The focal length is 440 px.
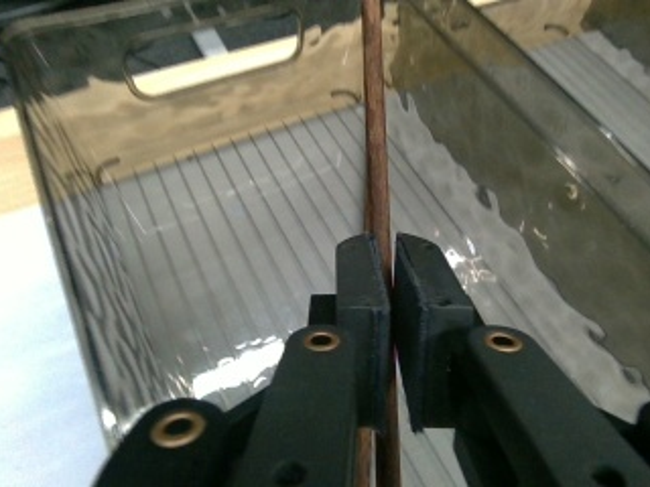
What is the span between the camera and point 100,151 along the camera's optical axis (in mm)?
217

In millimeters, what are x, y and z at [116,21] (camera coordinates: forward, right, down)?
(178, -83, -89)

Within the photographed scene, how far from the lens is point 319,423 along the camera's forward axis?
0.180 feet

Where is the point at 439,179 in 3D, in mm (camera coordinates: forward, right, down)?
(219, 58, -32)

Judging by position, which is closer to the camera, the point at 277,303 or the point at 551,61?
the point at 277,303

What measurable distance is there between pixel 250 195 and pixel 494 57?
0.128 meters

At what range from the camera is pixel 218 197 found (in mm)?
221

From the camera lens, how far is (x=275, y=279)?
200 mm

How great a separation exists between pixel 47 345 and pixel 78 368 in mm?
17

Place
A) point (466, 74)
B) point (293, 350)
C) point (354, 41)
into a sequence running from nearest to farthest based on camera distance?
point (293, 350) → point (466, 74) → point (354, 41)

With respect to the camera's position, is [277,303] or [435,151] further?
[435,151]

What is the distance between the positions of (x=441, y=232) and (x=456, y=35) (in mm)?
91

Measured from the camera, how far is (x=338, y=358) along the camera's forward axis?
0.067 m

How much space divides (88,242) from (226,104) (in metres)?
0.110

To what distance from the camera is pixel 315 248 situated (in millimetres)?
208

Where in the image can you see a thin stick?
(374,130)

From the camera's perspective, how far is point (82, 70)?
7.36 inches

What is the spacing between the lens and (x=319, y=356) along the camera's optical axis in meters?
0.068
